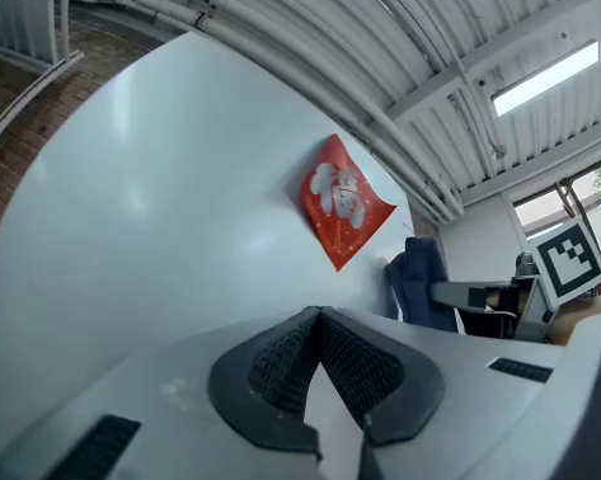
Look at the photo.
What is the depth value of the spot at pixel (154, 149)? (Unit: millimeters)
116
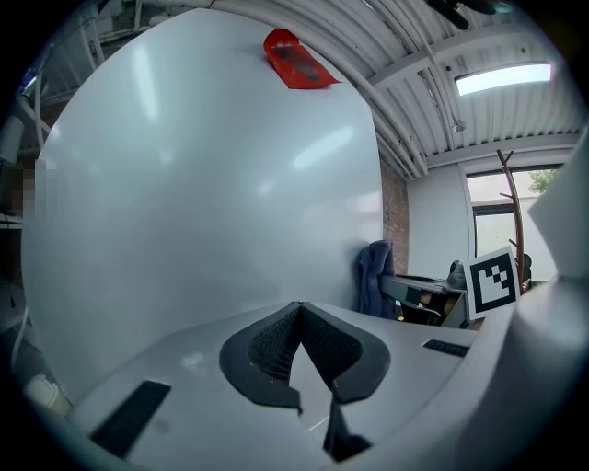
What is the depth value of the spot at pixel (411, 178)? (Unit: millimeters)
2099
